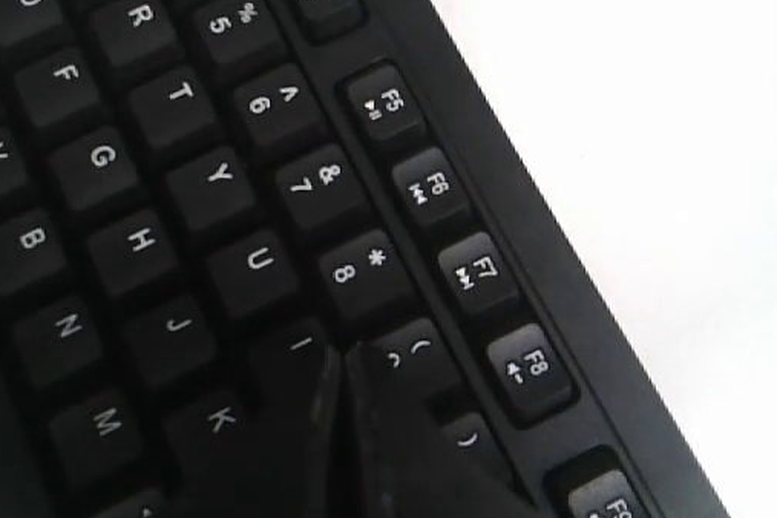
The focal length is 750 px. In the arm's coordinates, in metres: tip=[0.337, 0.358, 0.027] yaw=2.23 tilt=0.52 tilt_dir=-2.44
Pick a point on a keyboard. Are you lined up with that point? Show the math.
Keyboard: pixel (72, 121)
Spot straight below the gripper: (340, 428)
Offset right in the image ≈ -0.055 m
Offset up in the image ≈ 0.059 m
Image right, in the arm's axes = (cos(yaw), sin(yaw)) = (cos(2.23), sin(2.23)) = (-0.612, 0.790)
Image up, in the arm's axes = (-sin(yaw), cos(yaw)) = (-0.790, -0.612)
Move = offset right × image right + offset up × image up = -0.055 × (-0.612, 0.790) + 0.059 × (-0.790, -0.612) = (-0.013, -0.080) m
Target = tip + move = (0.337, 0.358) + (-0.013, -0.080) = (0.324, 0.278) m
Distance to move = √((-0.013)² + (-0.080)²) = 0.081 m
Lined up (within 0.02 m)? 0.081 ≥ 0.02, so no
